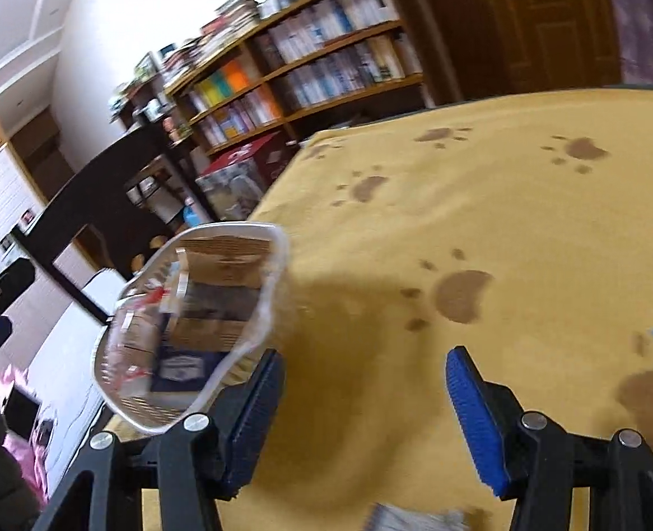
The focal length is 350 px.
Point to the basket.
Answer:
(273, 255)

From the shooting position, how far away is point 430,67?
1.23 m

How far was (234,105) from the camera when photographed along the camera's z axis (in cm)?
186.6

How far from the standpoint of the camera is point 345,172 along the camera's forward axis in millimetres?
384

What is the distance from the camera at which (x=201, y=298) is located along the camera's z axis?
20.2 centimetres

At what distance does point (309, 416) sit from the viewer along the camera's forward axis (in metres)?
0.20

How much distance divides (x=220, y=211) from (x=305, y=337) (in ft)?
6.36

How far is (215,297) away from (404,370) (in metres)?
0.12

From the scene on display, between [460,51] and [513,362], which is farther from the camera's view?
[460,51]

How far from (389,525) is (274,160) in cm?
174.8

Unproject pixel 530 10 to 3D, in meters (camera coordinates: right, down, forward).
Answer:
(0.787, -1.050, 0.928)

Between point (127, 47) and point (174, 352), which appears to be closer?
point (174, 352)

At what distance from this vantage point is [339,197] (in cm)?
35.4

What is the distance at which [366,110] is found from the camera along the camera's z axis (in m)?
1.62

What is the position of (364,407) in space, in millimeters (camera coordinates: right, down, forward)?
(21, 82, 186)

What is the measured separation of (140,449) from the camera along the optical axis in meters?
0.07

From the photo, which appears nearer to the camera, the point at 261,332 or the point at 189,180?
the point at 261,332

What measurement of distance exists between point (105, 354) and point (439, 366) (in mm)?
251
